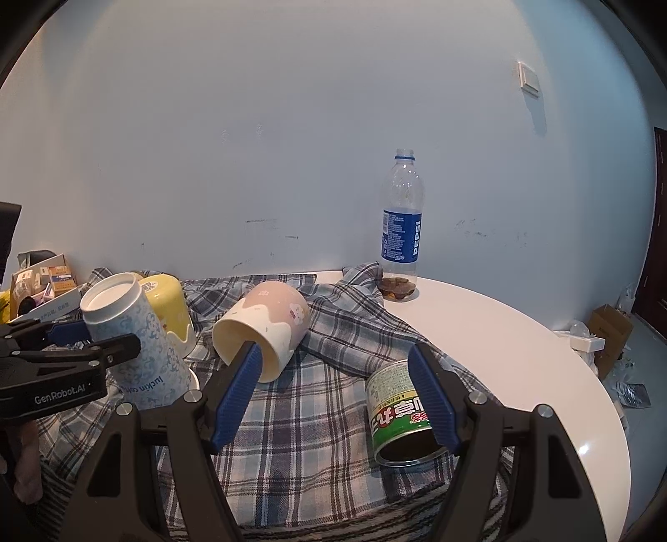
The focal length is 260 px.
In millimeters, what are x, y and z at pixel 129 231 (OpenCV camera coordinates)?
(-425, -99, 407)

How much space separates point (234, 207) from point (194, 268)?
153 mm

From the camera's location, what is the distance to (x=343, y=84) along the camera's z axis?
14.62 inches

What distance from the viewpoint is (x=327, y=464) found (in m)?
0.166

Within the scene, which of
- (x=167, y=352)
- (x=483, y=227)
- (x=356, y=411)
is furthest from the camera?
(x=483, y=227)

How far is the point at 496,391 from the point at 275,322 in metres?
0.254

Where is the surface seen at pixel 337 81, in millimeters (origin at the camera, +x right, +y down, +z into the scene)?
(10, -359, 367)

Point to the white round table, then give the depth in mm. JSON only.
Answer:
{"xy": [521, 355], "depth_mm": 272}

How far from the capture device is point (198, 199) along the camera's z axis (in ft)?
1.372

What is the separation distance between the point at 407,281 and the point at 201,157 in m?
0.426

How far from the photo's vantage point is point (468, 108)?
414 mm

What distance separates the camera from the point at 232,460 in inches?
6.39

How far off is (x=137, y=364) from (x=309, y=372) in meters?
0.177

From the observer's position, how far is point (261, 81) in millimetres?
345

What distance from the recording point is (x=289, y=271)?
20.13 inches

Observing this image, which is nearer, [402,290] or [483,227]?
[402,290]

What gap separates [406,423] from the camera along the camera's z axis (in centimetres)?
14.3

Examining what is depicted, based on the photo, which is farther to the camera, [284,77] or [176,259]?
[176,259]

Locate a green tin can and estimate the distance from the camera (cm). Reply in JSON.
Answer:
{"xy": [400, 417], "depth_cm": 14.9}

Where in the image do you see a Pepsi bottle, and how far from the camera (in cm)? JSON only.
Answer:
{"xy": [400, 233], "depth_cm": 36.8}
